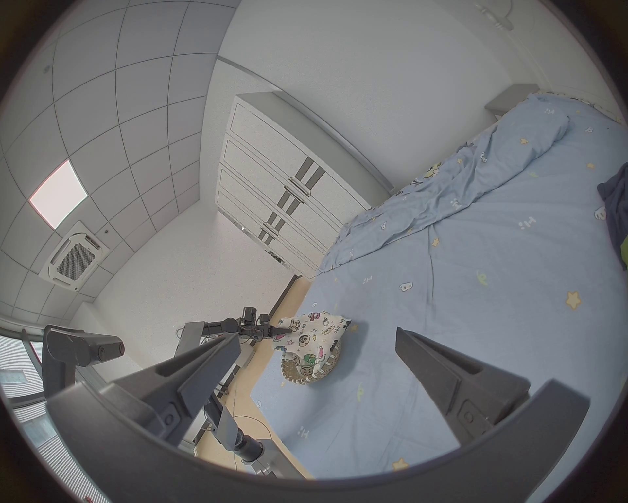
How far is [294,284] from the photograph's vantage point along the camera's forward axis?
12.899 feet

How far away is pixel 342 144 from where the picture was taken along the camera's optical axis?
1483 mm

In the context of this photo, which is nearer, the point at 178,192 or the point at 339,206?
the point at 339,206

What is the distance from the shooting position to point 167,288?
8.503 ft

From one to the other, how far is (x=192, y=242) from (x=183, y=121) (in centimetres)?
234.4

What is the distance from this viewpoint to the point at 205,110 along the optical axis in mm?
1700

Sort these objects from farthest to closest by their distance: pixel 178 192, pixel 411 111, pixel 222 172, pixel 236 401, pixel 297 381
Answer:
pixel 178 192, pixel 236 401, pixel 222 172, pixel 411 111, pixel 297 381

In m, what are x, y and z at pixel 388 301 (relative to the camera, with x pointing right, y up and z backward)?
(0.258, -0.166, -0.541)

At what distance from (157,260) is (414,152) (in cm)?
435.9

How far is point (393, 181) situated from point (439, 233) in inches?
49.23

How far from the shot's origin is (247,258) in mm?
3587

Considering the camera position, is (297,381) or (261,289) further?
(261,289)

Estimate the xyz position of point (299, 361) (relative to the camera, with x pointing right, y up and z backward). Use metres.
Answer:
(-0.053, -0.407, -0.568)

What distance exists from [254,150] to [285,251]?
4.469ft

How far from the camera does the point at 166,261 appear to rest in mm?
2727

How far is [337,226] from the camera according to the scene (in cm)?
162.8

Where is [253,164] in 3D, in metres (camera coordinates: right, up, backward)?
(-0.585, 0.859, -1.499)

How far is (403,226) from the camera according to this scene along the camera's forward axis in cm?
72.5

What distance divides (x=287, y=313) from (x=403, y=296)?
2896 mm

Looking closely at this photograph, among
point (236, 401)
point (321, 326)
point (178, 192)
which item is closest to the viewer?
point (321, 326)

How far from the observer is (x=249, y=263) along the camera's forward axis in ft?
11.751

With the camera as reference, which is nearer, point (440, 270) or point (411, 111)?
point (440, 270)

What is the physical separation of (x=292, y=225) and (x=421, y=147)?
4.990 ft
